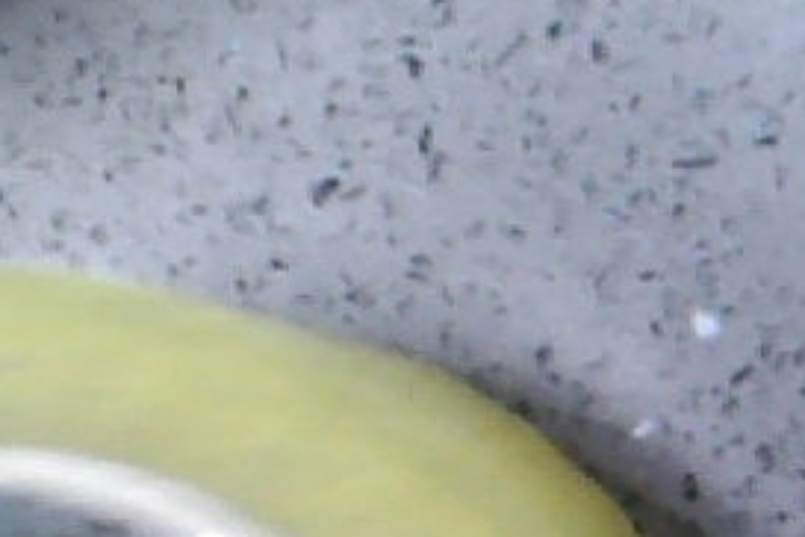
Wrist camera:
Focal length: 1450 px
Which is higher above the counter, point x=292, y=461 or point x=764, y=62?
point x=292, y=461
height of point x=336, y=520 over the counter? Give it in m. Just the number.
0.049
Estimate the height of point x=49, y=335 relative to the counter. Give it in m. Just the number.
0.048
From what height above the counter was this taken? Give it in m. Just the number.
0.164
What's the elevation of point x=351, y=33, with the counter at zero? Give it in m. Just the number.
0.000
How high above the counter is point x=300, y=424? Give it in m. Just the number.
0.049
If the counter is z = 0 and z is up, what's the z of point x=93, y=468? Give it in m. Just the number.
0.048
